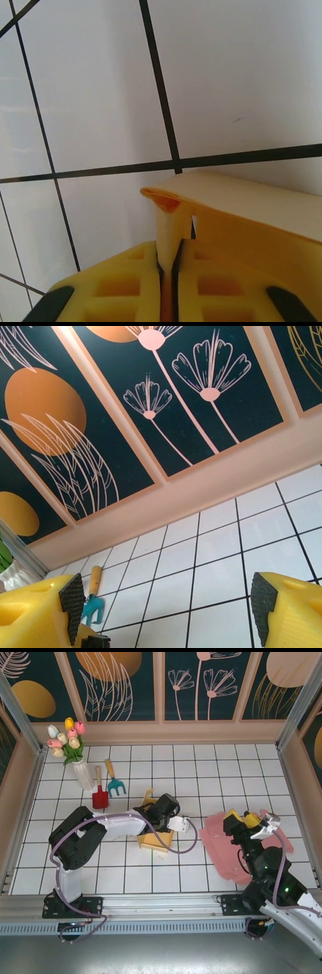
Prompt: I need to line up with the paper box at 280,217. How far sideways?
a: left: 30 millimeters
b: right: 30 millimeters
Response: b

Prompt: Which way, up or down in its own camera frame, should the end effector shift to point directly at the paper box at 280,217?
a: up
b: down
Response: a

